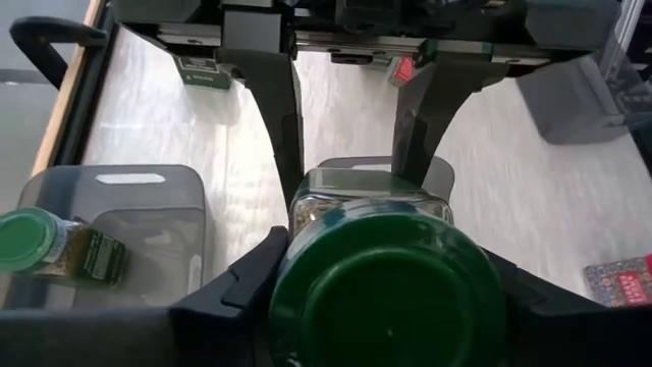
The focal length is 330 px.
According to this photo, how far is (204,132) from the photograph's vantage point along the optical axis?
0.394 meters

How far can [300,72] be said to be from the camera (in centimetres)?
44.8

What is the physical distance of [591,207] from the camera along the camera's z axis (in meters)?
0.420

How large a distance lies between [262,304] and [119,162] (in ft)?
1.236

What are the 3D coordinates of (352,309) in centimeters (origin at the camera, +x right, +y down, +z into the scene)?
(0.5, 2.3, 6.2)

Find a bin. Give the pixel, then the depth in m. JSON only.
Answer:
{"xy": [123, 199], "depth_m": 0.325}

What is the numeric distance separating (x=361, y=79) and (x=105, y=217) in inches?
13.82

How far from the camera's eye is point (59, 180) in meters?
0.269

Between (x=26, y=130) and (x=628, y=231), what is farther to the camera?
(x=26, y=130)

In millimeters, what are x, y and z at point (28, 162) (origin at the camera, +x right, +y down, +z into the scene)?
(-1092, -88, 1183)

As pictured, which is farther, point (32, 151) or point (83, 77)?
point (32, 151)

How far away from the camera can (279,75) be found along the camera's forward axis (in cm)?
12.4

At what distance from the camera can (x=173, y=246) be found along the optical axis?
1.101 feet

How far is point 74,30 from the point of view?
1.247ft

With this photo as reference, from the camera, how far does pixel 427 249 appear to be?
61 millimetres

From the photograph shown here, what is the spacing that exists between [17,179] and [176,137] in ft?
3.937

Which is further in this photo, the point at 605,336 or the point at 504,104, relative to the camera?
the point at 504,104

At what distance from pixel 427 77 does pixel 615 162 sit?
48.4 cm
